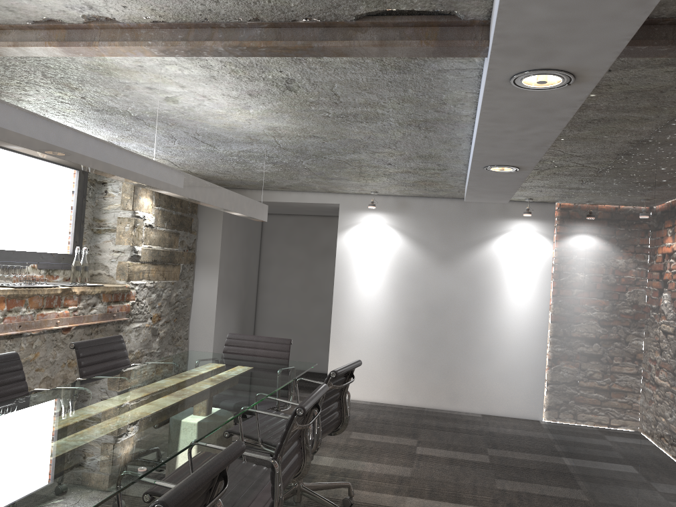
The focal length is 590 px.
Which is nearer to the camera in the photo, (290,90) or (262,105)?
(290,90)

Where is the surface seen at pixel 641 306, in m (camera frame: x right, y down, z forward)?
(1.56, 0.27, 3.05)

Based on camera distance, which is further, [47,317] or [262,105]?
[47,317]

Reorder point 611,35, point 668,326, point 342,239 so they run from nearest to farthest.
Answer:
point 611,35, point 668,326, point 342,239

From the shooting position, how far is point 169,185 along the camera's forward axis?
8.65 feet

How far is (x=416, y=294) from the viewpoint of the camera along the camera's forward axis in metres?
6.09

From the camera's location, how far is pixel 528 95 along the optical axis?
215cm

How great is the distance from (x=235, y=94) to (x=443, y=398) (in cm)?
414

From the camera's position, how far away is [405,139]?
3594 millimetres

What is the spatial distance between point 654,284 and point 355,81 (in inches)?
68.5

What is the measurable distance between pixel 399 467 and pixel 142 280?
9.44 feet

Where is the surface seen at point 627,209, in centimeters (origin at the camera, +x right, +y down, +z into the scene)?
(166, -25, 341)

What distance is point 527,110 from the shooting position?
234cm

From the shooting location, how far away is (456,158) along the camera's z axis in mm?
4046

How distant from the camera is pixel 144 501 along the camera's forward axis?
219cm

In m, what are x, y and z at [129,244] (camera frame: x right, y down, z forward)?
(-1.84, -0.08, 5.25)

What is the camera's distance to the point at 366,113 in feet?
10.1

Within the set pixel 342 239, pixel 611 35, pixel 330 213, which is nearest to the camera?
pixel 611 35

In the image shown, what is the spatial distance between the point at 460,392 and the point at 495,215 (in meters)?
1.81

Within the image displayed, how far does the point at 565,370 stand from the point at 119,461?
13.1 ft

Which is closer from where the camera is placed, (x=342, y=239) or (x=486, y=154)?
(x=486, y=154)

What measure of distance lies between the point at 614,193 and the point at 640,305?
0.93 metres

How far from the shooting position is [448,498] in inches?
141
